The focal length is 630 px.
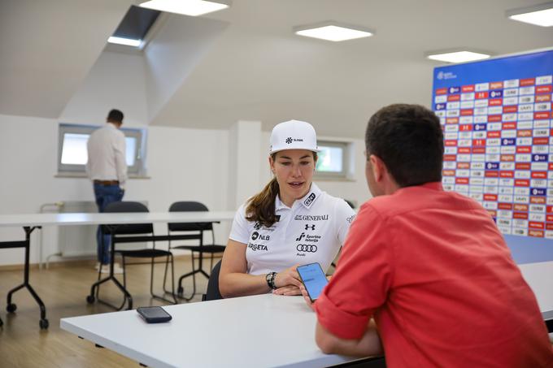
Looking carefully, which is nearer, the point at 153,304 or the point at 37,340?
the point at 37,340

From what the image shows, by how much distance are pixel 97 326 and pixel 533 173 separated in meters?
3.78

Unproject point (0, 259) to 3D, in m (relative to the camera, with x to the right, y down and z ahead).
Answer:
(-3.06, 0.84, 6.99)

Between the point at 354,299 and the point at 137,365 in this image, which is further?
the point at 137,365

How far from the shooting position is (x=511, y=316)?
1.48 meters

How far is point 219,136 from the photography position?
847 centimetres

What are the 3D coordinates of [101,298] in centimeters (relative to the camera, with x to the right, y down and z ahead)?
(-164, 107, 589)

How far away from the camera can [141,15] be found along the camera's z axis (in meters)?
7.75

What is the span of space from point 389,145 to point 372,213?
0.18 m

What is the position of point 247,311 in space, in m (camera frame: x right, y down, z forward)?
(-0.09, 0.42, 2.07)

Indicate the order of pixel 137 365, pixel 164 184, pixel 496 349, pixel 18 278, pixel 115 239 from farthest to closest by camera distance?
pixel 164 184 → pixel 18 278 → pixel 115 239 → pixel 137 365 → pixel 496 349

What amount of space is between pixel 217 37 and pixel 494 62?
2874mm

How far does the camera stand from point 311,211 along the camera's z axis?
2.72 metres

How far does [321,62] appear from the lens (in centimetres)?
745

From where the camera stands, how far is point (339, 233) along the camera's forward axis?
2.71m

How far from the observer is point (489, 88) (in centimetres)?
497

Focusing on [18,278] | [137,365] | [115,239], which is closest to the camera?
[137,365]

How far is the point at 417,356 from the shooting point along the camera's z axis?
149cm

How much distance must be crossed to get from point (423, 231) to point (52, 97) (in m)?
6.19

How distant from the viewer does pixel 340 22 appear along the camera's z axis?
604 centimetres

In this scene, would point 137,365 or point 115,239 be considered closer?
point 137,365

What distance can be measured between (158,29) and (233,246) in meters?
5.54

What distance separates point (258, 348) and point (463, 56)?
646cm
